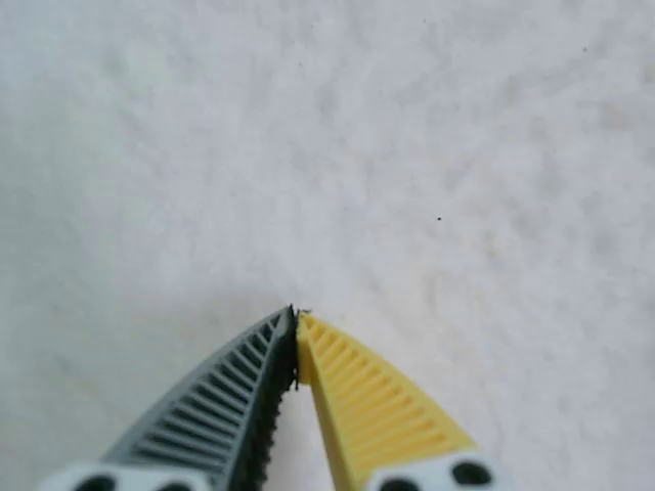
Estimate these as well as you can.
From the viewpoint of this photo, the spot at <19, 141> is 6.2 inches away.
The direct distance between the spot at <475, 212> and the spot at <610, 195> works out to 1.6 inches.
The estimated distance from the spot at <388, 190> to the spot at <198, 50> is 3.2 inches.
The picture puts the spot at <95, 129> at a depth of 6.2 inches.
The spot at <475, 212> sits 5.7 inches from the camera.
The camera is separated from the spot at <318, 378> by 4.2 inches.
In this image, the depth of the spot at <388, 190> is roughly 5.9 inches.
